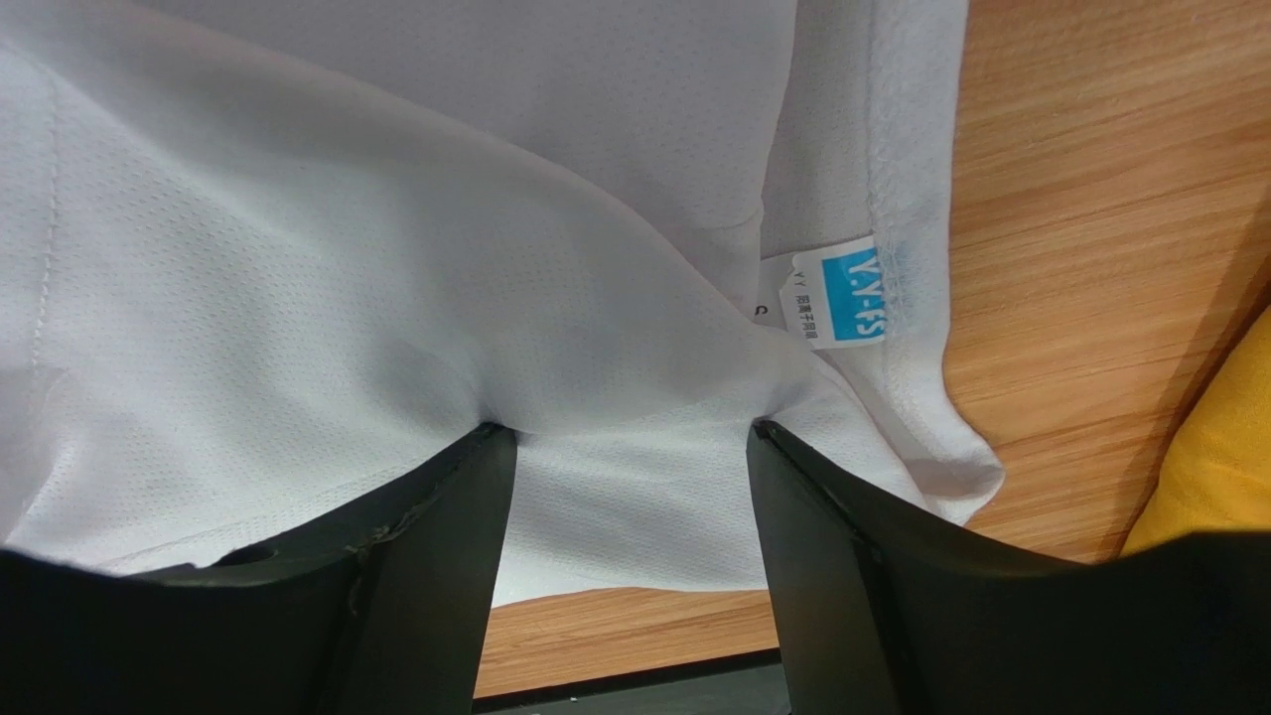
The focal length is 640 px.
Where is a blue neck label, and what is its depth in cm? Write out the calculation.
Position in the image: (853, 293)
Opposite edges: (780, 307), (883, 287)
Span in pixels = sqrt((883 - 780)**2 + (307 - 287)**2) = 105 px
Physical span ~ 2.0 cm
Distance = focal length * physical span / span in pixels = 640 * 2.0 / 105 = 12.2 cm
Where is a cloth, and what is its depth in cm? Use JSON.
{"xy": [372, 268], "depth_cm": 11.5}
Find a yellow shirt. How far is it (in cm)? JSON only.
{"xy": [1216, 461], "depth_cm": 15.8}
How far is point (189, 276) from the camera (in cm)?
11.4
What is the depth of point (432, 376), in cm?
13.6
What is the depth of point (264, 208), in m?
0.10
